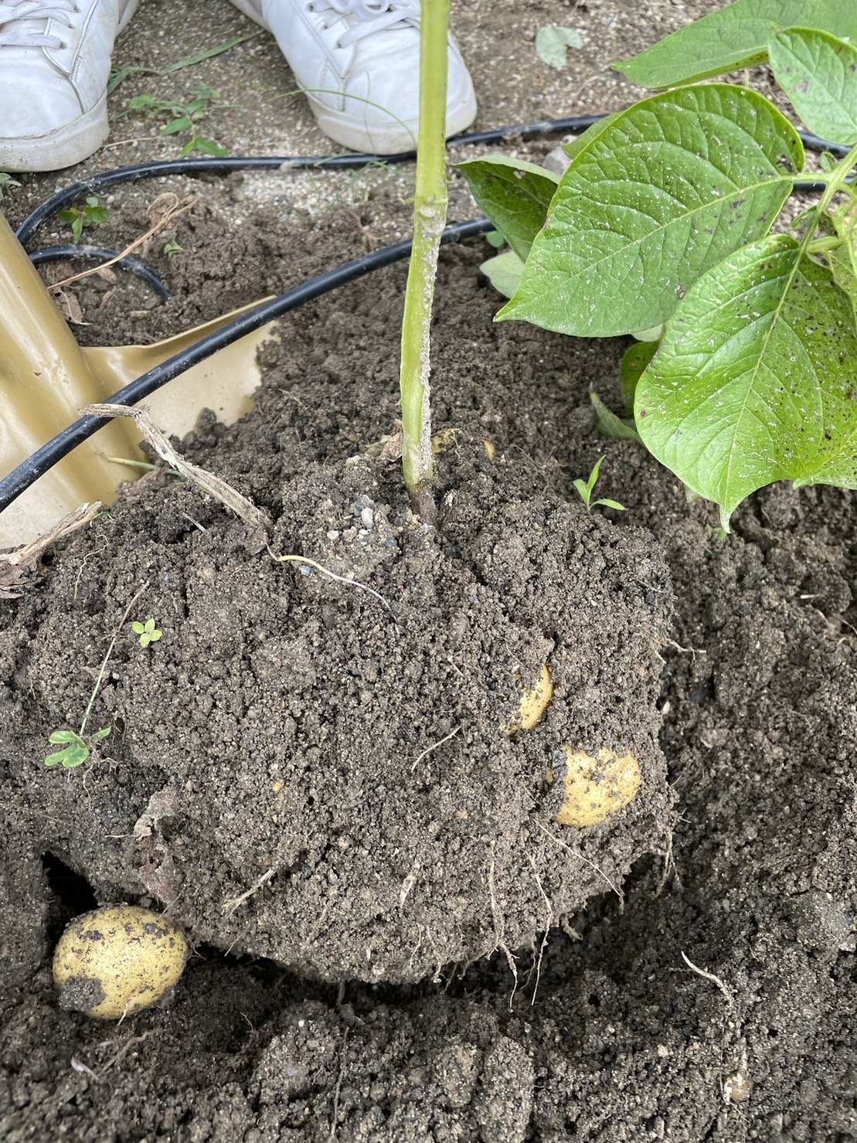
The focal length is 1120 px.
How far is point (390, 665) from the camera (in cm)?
53.8
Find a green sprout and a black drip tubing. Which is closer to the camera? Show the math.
Green sprout: pixel (81, 737), depth ≈ 55.2 cm
Black drip tubing: pixel (280, 166), depth ≈ 84.2 cm
Compare the depths: 55.2 < 84.2
Answer: green sprout
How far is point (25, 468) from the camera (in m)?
0.61
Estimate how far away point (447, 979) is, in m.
0.57
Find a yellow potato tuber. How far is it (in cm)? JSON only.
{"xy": [118, 961], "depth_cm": 53.9}
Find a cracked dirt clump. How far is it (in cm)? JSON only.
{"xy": [359, 718], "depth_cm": 53.6}
